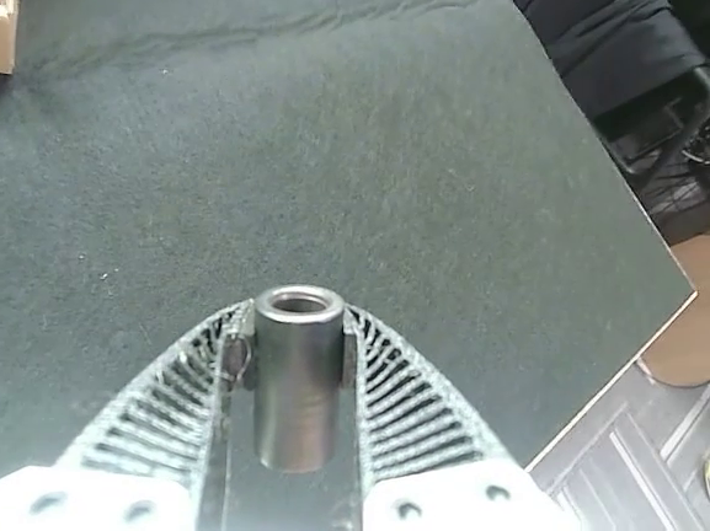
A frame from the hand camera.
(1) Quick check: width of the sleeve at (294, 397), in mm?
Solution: Close to 19 mm.
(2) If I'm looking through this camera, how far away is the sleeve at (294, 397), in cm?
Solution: It's 12.4 cm away.
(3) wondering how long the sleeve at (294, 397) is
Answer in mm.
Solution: That's around 43 mm.
